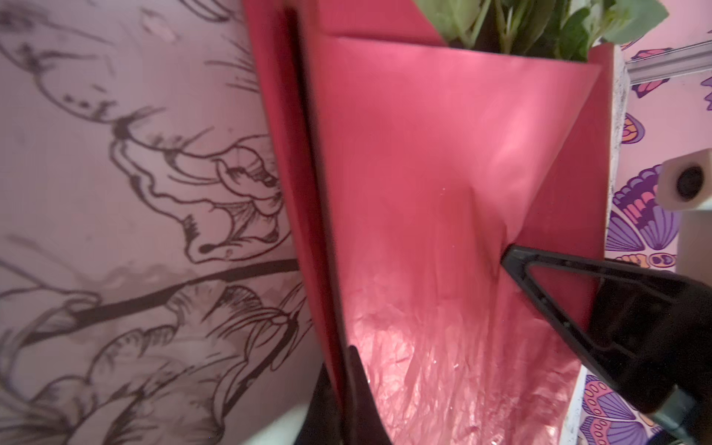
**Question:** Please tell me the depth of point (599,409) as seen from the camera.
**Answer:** 53.8 cm

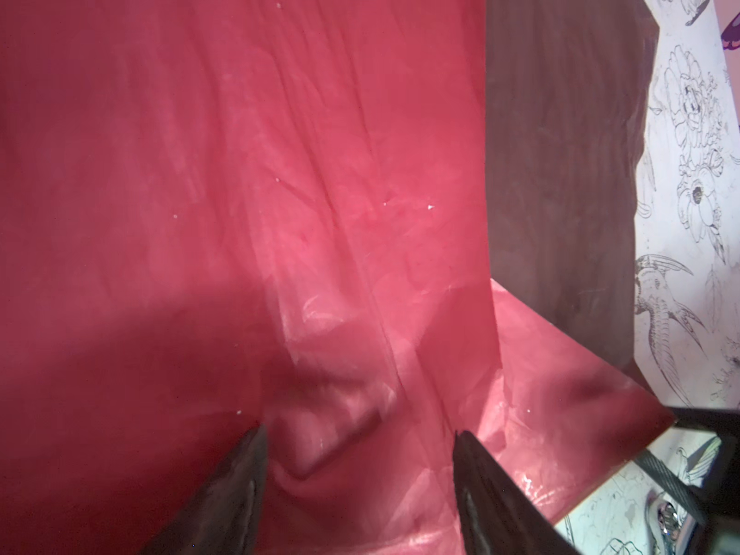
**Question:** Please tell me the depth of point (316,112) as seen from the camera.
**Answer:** 10.7 cm

